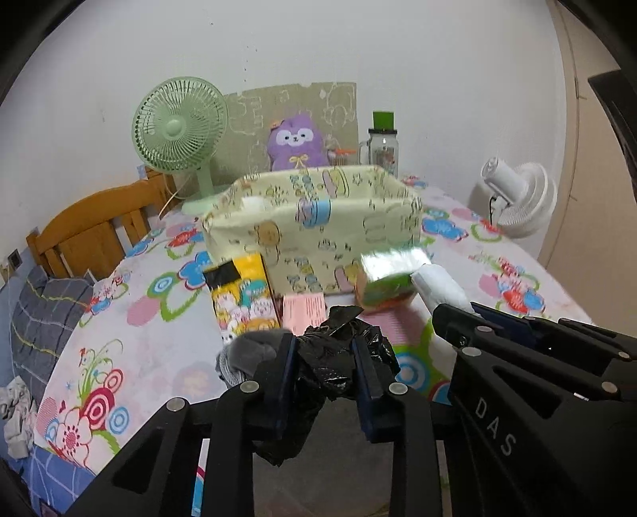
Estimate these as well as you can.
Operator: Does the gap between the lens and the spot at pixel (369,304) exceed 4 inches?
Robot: Yep
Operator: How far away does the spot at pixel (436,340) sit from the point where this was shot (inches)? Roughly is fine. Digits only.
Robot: 8
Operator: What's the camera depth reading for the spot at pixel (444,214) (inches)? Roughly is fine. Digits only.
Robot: 16
